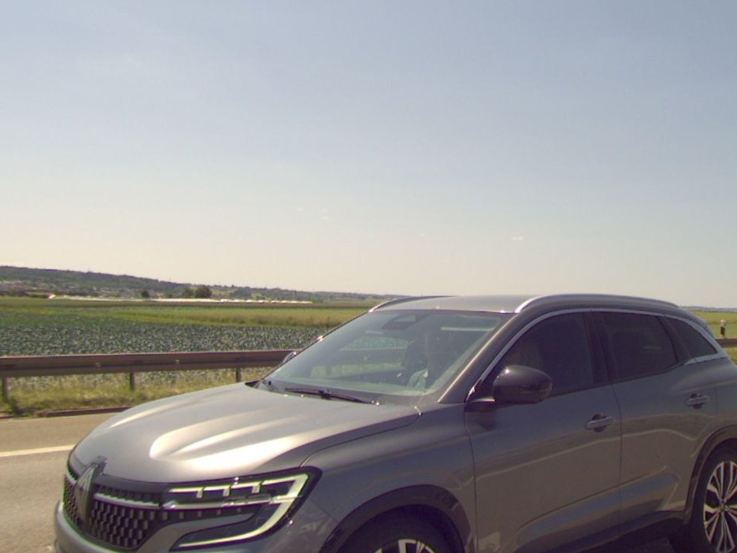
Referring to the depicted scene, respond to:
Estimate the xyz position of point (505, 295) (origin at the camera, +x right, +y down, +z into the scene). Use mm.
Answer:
(901, 121, 5036)

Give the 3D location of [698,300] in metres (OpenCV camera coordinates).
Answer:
(2.24, 0.16, 5.22)

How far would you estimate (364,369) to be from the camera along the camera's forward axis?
15.7 ft

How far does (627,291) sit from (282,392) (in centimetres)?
207

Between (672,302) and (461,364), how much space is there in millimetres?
1446

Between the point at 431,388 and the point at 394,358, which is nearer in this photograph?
the point at 431,388

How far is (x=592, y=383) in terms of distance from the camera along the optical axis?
4.46 metres

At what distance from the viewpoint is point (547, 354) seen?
3.78 metres

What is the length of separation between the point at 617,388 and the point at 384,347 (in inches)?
59.4

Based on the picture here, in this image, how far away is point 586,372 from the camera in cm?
452

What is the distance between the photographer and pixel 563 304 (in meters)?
4.31

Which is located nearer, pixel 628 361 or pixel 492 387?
pixel 492 387

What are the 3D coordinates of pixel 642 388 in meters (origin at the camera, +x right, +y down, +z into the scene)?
(1.50, 0.59, 4.19)

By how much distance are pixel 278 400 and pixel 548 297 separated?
1662 millimetres

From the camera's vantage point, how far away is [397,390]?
13.1 feet

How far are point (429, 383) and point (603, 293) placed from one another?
45.5 inches

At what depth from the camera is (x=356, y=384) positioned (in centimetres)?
427

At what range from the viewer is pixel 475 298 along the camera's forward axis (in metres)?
5.29

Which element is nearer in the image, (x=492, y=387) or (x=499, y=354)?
(x=492, y=387)

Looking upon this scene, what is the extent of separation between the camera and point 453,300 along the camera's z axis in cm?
526

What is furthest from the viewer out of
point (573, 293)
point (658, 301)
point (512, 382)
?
point (573, 293)

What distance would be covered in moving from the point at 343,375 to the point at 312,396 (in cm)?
72

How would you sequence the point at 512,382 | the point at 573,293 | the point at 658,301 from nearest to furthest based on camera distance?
the point at 512,382, the point at 658,301, the point at 573,293
